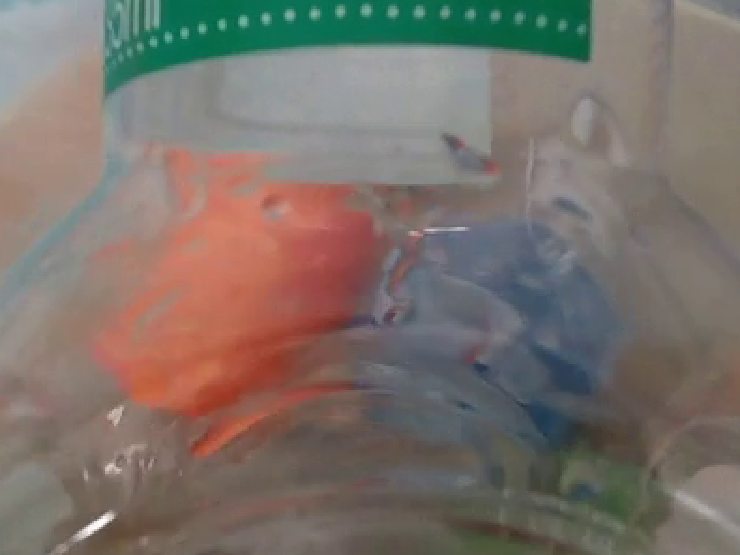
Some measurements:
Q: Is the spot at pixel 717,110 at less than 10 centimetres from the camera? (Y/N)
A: N
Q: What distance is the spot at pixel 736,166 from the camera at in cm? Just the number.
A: 22
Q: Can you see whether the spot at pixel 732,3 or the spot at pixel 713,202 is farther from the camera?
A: spot at pixel 732,3
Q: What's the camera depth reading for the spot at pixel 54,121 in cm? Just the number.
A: 22
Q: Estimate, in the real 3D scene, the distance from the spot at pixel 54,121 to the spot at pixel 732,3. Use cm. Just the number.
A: 28
